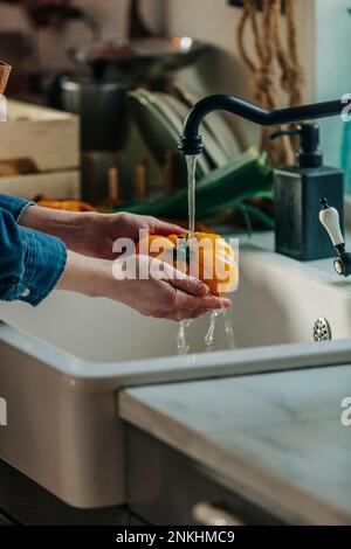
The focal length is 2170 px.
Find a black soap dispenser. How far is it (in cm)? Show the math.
Position in the image: (305, 199)
Edges: (302, 261), (309, 124)
Size in pixels = sqrt((309 - 302)^2 + (261 - 124)^2) = 137 px
True size: about 17.5 cm
Distance from the camera = focal length * true size / size in pixels = 2170 * 17.5 / 137 = 277.2 cm
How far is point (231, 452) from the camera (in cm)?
207.3
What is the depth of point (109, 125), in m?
3.368
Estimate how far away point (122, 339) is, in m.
2.787
